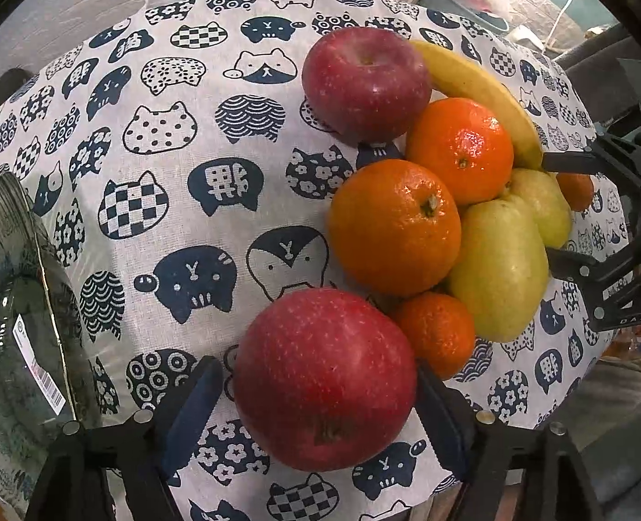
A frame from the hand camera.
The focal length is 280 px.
(1) Estimate the distance between the camera and the spot at pixel column 473, row 378.
A) 5.0 cm
B) 15.2 cm
C) 8.7 cm
Solution: B)
(2) Estimate the distance between the camera and the spot at pixel column 391, row 493.
A) 40.4 cm
B) 21.9 cm
C) 74.6 cm
D) 11.8 cm
Solution: D)
(3) Estimate the distance between the camera and the spot at pixel column 258, row 500.
A) 5.5 cm
B) 20.4 cm
C) 10.6 cm
D) 39.1 cm
Solution: C)
(4) Estimate the distance between the camera and the spot at pixel column 145, row 282.
A) 6.2 cm
B) 11.1 cm
Solution: B)
